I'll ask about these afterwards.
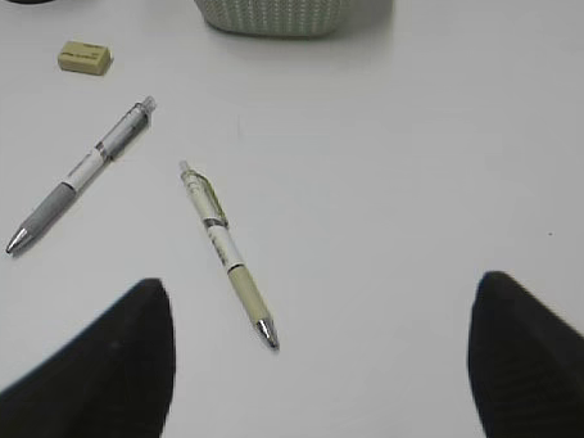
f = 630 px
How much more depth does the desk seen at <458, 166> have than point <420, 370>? approximately 85 mm
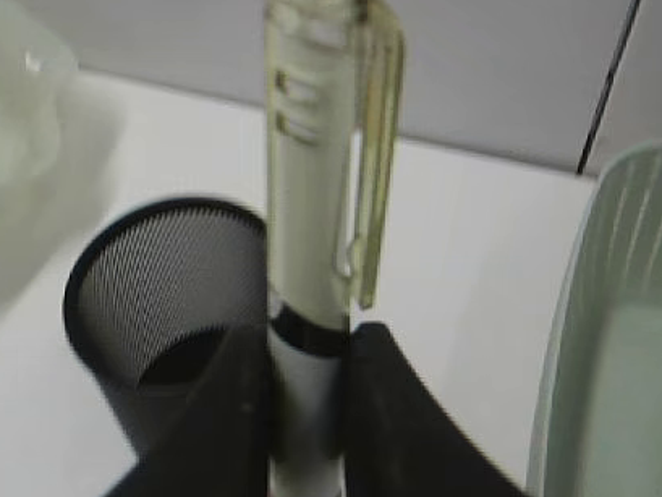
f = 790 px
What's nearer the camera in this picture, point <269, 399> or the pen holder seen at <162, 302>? point <269, 399>
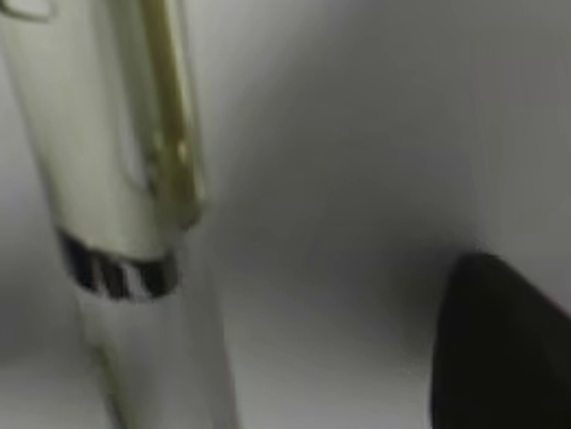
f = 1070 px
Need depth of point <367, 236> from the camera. approximately 116 mm
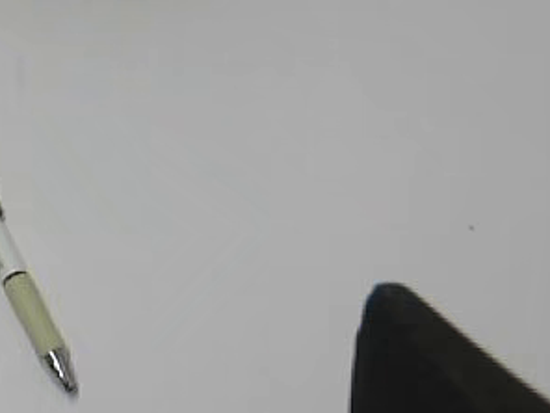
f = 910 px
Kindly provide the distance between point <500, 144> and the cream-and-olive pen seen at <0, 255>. approximately 244 mm
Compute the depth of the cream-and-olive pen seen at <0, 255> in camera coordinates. approximately 368 mm
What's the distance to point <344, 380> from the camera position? approximately 372 mm
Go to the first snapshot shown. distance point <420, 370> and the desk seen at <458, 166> approximately 155 mm
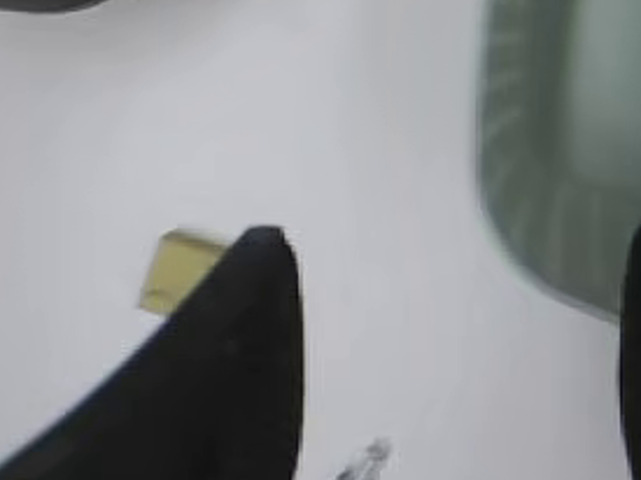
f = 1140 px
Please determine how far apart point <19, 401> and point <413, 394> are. approximately 115 mm
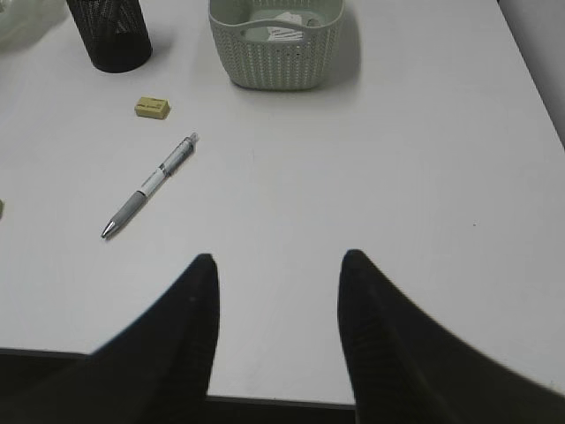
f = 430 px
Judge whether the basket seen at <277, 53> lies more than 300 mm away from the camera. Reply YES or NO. YES
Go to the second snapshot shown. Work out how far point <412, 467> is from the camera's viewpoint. approximately 82 mm
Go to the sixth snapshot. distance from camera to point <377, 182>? approximately 431 mm
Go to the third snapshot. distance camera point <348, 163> approximately 110 mm
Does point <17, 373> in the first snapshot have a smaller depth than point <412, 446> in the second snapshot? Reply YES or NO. NO
